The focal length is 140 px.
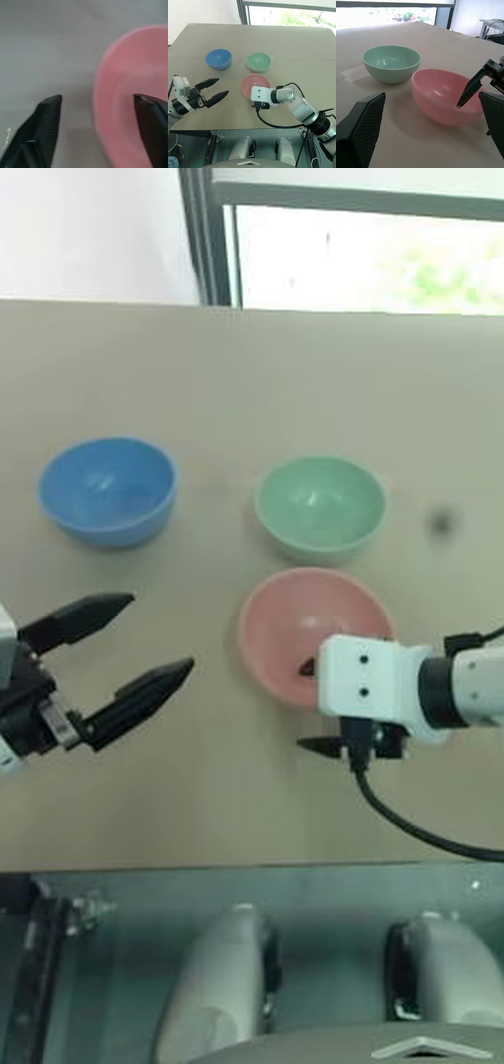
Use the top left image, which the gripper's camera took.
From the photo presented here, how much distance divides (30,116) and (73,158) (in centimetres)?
3.7

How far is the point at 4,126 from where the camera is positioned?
0.114 metres

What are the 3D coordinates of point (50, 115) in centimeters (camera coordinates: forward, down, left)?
(7.4, 1.7, 1.8)

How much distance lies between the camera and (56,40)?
0.154m

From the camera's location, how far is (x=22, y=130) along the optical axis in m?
0.064

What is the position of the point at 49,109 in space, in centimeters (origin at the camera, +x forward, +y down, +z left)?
(7.5, 1.4, 1.9)

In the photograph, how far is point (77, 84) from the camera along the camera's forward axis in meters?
0.127

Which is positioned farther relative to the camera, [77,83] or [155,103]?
[77,83]

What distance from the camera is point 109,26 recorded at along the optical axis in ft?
0.567

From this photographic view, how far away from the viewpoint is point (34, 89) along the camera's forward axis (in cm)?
12.8

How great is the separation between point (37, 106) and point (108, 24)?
145mm

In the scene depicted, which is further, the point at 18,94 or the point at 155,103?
the point at 18,94

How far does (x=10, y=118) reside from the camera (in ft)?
0.382

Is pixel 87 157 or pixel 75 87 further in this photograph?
pixel 75 87

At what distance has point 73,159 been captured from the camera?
0.266ft

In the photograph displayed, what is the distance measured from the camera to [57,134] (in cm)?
8.4

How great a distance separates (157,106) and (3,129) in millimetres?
116

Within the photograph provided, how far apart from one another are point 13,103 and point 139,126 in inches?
4.13

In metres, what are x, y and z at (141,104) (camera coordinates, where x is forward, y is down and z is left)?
(0.086, 0.013, -0.037)
